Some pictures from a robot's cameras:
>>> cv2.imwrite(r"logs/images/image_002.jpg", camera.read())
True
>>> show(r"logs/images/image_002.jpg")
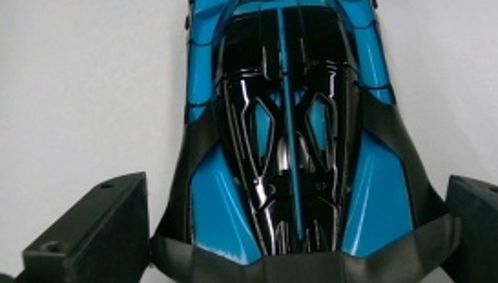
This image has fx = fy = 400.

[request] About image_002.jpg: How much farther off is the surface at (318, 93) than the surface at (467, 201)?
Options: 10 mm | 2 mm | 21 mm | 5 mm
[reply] 21 mm
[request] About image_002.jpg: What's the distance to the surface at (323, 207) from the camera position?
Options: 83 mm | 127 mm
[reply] 83 mm
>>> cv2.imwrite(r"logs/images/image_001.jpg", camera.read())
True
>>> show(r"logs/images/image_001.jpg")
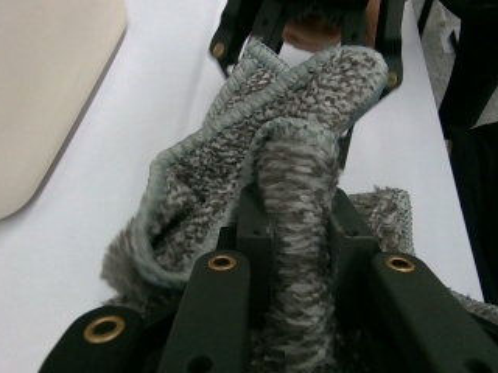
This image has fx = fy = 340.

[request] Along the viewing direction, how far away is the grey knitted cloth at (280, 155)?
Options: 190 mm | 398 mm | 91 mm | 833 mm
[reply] 91 mm
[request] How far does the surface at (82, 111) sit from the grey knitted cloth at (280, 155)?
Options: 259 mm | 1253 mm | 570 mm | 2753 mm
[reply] 259 mm
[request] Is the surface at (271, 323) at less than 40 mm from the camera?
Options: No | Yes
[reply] No
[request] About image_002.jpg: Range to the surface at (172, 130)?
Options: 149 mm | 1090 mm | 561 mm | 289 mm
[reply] 149 mm
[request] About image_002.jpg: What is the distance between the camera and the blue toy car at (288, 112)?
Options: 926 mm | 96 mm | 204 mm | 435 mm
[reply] 96 mm
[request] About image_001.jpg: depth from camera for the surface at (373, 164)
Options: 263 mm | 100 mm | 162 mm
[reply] 263 mm
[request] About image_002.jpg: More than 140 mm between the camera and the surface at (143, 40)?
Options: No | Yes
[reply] Yes
